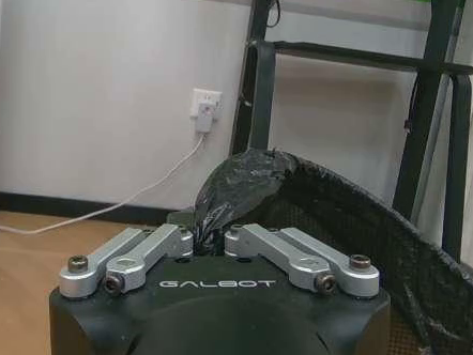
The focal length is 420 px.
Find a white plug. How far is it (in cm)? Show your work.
Pixel: (206, 109)
Endpoints: (203, 133), (208, 103)
Apparent size = √((208 - 203)² + (133 - 103)²) = 30 px
True size ≈ 8.8 cm
Depth = focal length · true size / apparent size = 420 · 8.8 / 30 = 123.2 cm
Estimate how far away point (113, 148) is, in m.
1.264
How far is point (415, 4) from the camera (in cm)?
125.4
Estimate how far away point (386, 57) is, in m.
0.961
